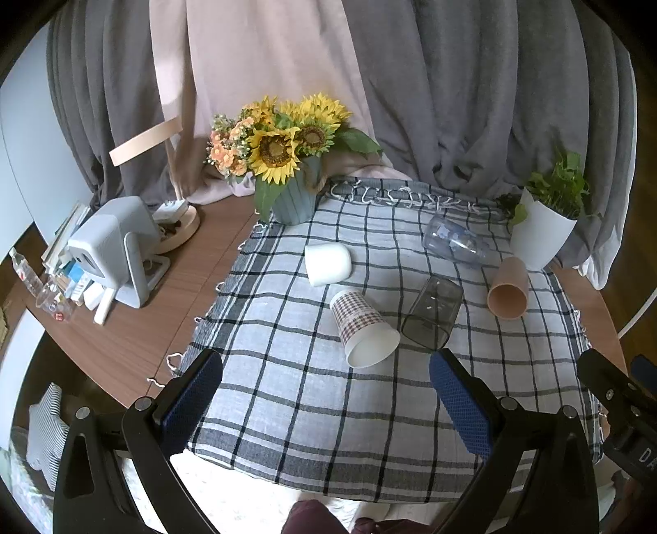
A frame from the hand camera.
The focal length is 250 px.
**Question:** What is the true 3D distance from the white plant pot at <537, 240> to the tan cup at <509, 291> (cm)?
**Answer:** About 14.6 centimeters

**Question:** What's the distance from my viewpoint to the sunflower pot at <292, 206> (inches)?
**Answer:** About 20.0 inches

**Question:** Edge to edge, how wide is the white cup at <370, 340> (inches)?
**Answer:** About 2.3 inches

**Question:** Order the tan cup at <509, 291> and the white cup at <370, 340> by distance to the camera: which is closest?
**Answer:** The white cup

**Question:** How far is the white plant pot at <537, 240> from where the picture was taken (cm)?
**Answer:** About 37.7 centimeters

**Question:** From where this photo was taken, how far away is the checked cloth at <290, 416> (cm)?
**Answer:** About 28.0 centimeters

